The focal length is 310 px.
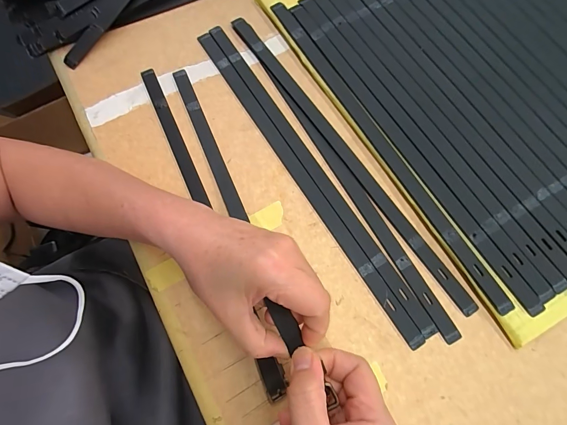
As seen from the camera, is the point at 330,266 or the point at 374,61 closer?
the point at 330,266

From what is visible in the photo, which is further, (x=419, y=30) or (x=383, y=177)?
(x=419, y=30)

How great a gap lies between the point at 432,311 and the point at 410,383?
0.067m

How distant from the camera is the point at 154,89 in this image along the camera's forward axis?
1.157 feet

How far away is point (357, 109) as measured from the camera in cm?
34.7

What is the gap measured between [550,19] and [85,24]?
0.555m

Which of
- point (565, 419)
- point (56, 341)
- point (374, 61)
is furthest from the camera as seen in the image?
point (374, 61)

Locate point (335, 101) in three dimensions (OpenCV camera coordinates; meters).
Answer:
(0.058, -0.124, 0.351)

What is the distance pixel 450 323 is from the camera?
0.291 m

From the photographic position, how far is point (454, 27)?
0.381 meters

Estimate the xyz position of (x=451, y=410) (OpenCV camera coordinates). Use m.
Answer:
(0.146, 0.172, 0.273)

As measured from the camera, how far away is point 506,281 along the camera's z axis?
291 millimetres

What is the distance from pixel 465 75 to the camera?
0.363m

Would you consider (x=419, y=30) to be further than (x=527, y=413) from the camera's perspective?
Yes

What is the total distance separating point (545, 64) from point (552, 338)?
30.6 cm

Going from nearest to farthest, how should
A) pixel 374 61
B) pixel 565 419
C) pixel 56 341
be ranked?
pixel 56 341 → pixel 565 419 → pixel 374 61

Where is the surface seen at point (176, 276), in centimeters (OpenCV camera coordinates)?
(-10.2, 6.1, 29.9)

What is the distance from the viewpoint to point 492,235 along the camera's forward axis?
29.9cm

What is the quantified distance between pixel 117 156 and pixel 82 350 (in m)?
0.195

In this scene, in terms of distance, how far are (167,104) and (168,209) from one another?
162mm

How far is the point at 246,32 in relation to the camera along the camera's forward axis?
370 mm

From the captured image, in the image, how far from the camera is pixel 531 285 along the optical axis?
288mm

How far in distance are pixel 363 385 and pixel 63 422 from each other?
7.51 inches
